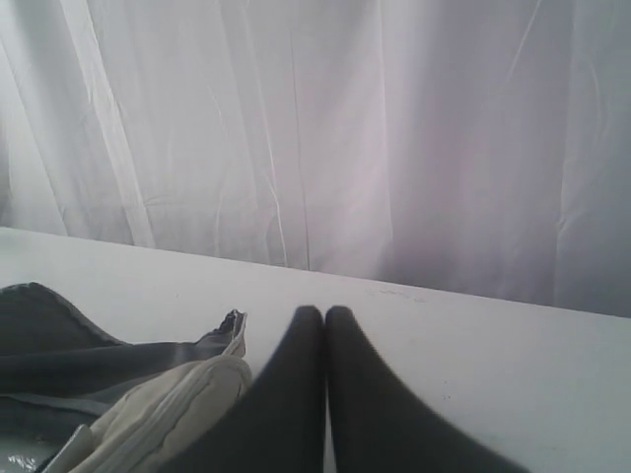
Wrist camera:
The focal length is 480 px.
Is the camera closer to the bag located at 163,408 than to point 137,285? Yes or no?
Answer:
yes
